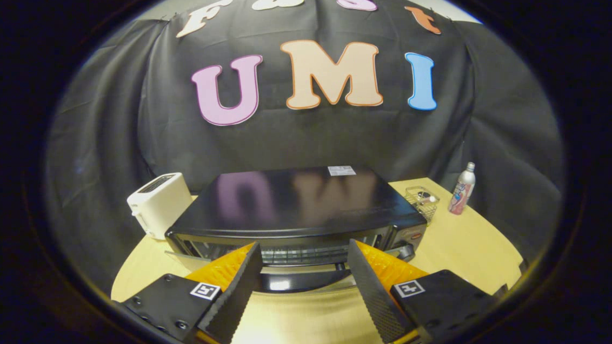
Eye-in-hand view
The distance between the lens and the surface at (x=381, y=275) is 8.1 cm.
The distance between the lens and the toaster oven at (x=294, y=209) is 21.5 cm.
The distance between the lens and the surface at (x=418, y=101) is 56.7 cm.
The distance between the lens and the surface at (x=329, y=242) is 16.9 cm.
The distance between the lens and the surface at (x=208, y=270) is 8.3 cm.
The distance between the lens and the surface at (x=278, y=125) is 60.3 cm.
